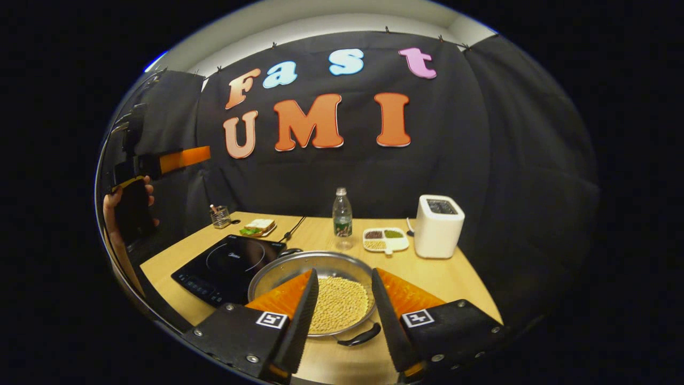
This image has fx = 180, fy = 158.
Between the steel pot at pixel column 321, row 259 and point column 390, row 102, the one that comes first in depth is the steel pot at pixel column 321, row 259.
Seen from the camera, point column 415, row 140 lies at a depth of 67.0 centimetres.
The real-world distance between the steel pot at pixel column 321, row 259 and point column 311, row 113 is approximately 71.5 centimetres.
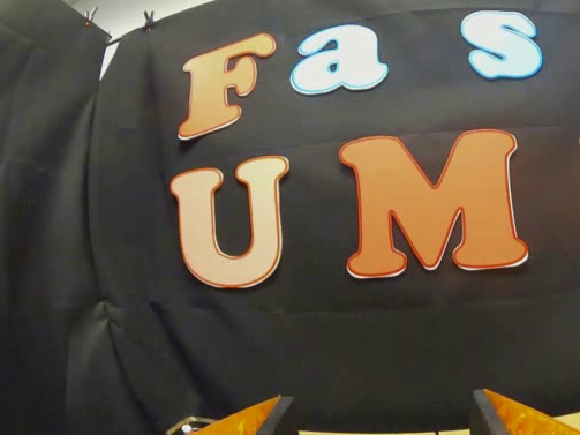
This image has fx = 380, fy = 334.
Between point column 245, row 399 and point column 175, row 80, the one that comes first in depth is point column 245, row 399.
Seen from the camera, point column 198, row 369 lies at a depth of 79.4 centimetres.
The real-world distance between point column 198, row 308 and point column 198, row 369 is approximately 17.5 centimetres.
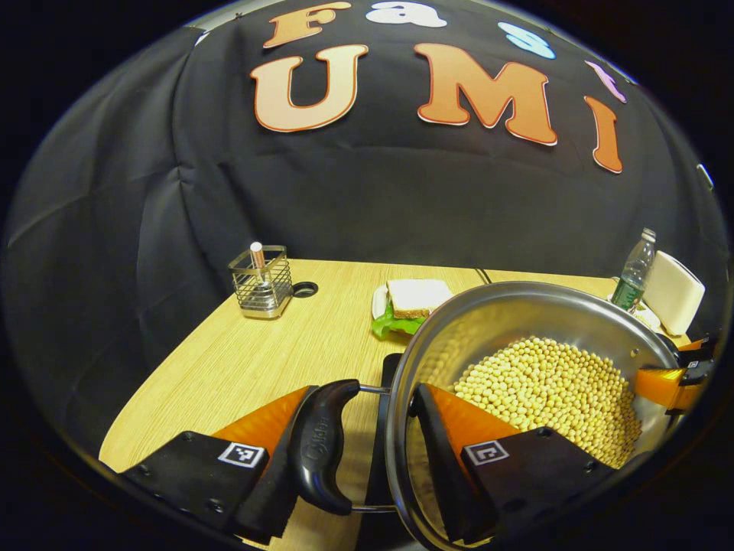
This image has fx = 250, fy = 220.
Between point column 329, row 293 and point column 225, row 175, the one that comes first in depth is point column 329, row 293.
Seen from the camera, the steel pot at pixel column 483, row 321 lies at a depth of 19.1 centimetres.
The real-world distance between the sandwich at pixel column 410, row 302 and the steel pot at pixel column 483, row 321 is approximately 14.7 centimetres.
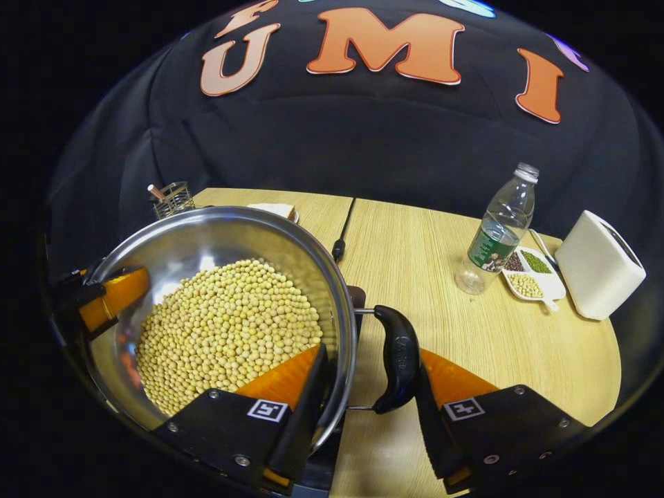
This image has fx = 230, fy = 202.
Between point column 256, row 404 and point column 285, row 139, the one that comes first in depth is point column 256, row 404.
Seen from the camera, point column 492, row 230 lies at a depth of 22.6 centimetres.
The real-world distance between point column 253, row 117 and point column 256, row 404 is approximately 68.3 centimetres.
